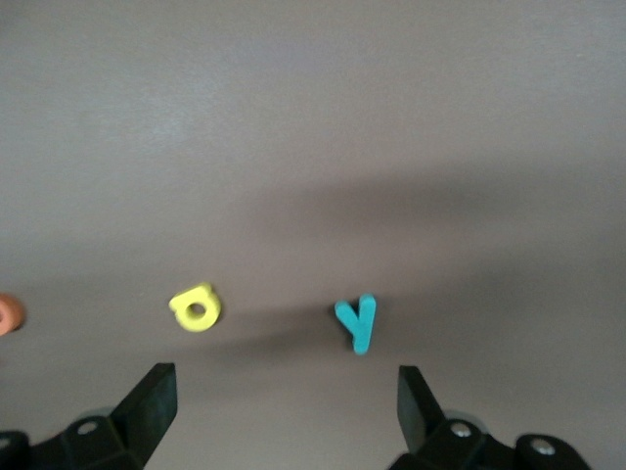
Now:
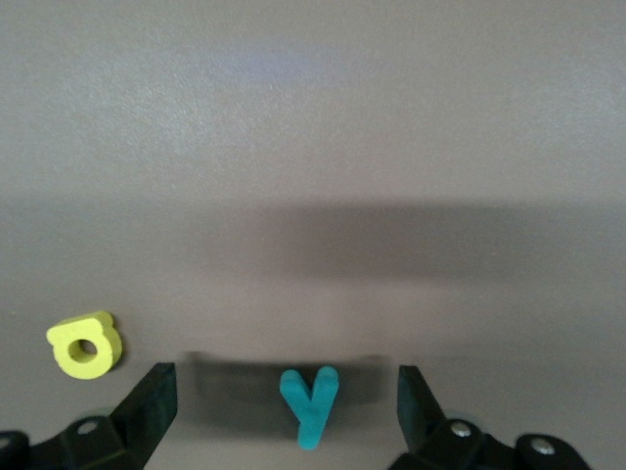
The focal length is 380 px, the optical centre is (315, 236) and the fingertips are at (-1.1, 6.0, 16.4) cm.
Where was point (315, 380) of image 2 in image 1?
[359, 305]
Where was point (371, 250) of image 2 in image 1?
[383, 208]
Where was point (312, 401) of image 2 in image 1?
[359, 319]
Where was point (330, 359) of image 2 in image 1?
[367, 289]
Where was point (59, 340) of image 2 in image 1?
[178, 307]
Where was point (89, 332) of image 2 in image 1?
[197, 298]
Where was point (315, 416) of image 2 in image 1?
[363, 329]
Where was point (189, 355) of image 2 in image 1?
[269, 302]
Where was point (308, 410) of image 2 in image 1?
[357, 326]
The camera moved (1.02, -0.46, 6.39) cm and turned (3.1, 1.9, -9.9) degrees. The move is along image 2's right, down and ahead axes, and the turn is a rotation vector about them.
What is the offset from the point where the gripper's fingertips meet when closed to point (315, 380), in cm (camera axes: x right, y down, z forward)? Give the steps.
In image 1: (359, 305)
Lens distortion: small
Corrected for the turn = (359, 305) rotated by (-3.1, -1.9, 9.9) degrees = (332, 332)
Parallax in y = 332 - 380 = -48 px
Pixels from centre = 332 - 236 = 96 px
Depth = (focal length × move down - pixels from centre × move ahead) / parallax = (380 × (-0.46) - 96 × 6.39) / (-48) = (-174.8 - 613.44) / (-48) = -788.24 / (-48) = 16.4 cm
Right of the camera = (x - centre x) × depth / focal length = (315 - 315) × 16.4 / 380 = 0.0 cm
Down from the camera = (y - centre y) × depth / focal length = (380 - 236) × 16.4 / 380 = 6.2 cm
Offset = (right, down, depth) - fingertips = (0.0, 6.2, 16.4) - (-1.1, 6.0, 16.4) = (1.1, 0.2, 0.0) cm
Would the fingertips close on that exact spot? yes
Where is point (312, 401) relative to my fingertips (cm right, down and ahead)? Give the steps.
In image 1: (359, 319)
Lens distortion: small
Corrected for the turn = (359, 319) rotated by (-3.1, -1.9, 9.9) degrees = (330, 346)
Parallax in y = 346 - 401 = -55 px
Pixels from centre = 346 - 236 = 110 px
Depth = (focal length × move down - pixels from centre × move ahead) / parallax = (380 × (-0.46) - 110 × 6.39) / (-55) = (-174.8 - 702.9) / (-55) = -877.7 / (-55) = 16.0 cm
Right of the camera = (x - centre x) × depth / focal length = (312 - 315) × 16.0 / 380 = -0.1 cm
Down from the camera = (y - centre y) × depth / focal length = (401 - 236) × 16.0 / 380 = 6.9 cm
Offset = (right, down, depth) - fingertips = (-0.1, 6.9, 16.0) - (-1.1, 6.0, 16.4) = (1.0, 0.9, -0.4) cm
Would the fingertips close on that exact spot? yes
